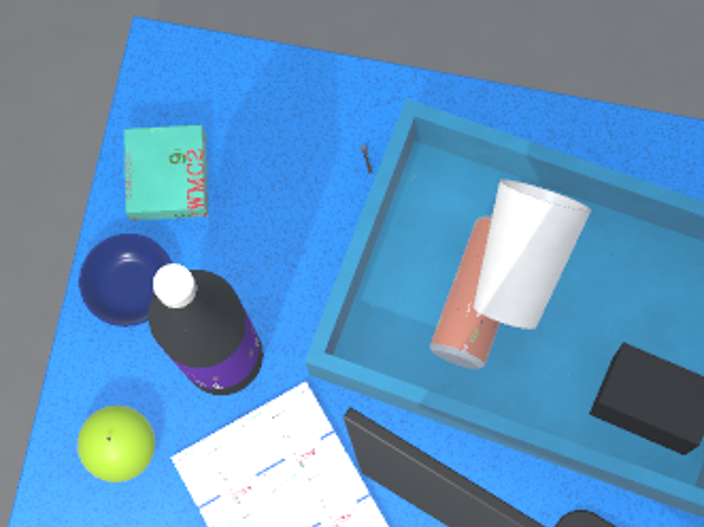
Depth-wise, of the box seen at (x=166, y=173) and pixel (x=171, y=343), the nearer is pixel (x=171, y=343).
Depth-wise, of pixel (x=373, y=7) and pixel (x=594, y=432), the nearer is pixel (x=594, y=432).
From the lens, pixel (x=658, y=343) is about 4.7 feet away.
